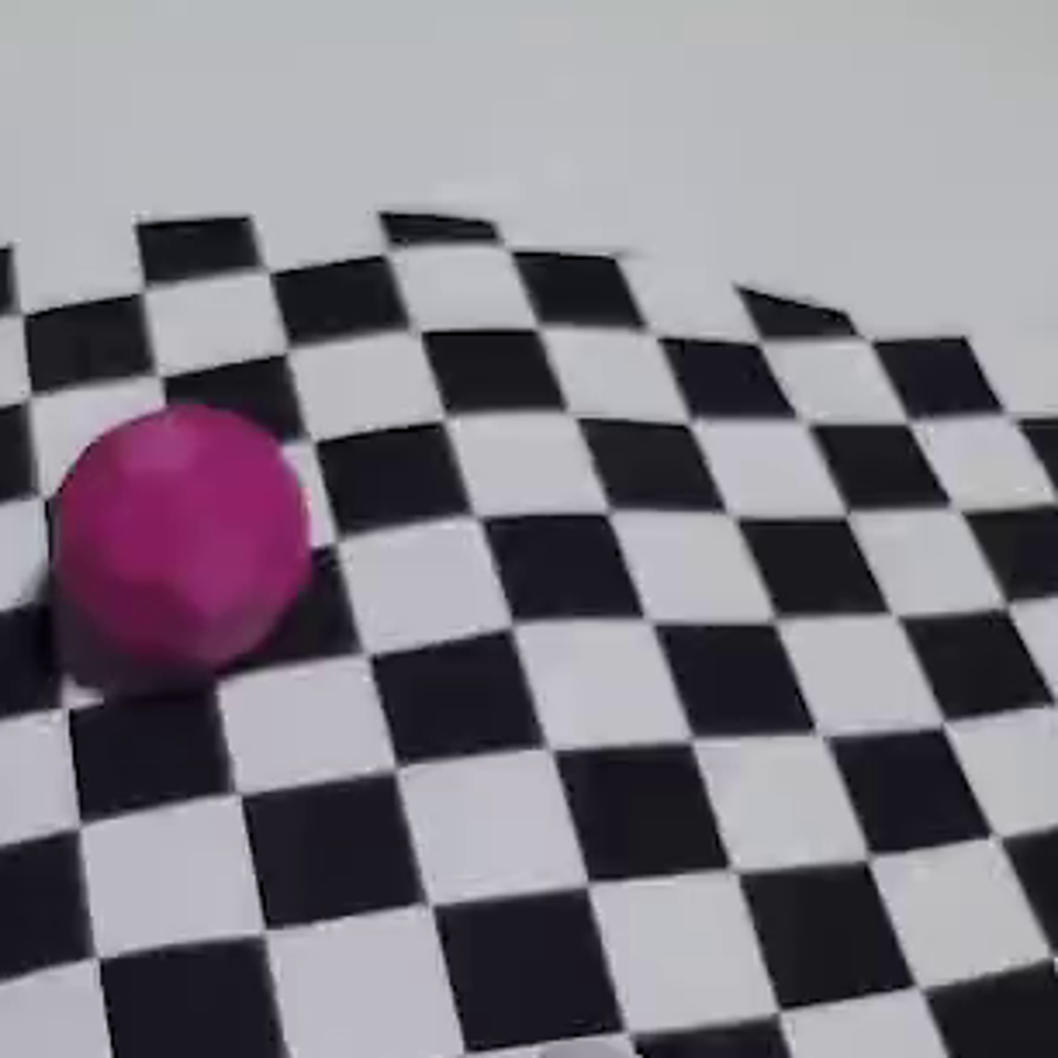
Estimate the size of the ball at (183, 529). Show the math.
True span ≈ 3.3 cm
Endpoints: (183, 406), (183, 669)
Apparent span = 669 - 406 = 263 px
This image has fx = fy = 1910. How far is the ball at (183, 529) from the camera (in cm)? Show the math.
Depth = focal length · true span / apparent span = 1910 · 3.3 / 263 = 24.0 cm
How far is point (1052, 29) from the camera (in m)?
0.378
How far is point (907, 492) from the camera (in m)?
0.283
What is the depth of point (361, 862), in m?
0.232
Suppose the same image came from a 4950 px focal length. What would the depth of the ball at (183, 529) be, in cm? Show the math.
Depth = focal length · true span / apparent span = 4950 · 3.3 / 263 = 62.1 cm
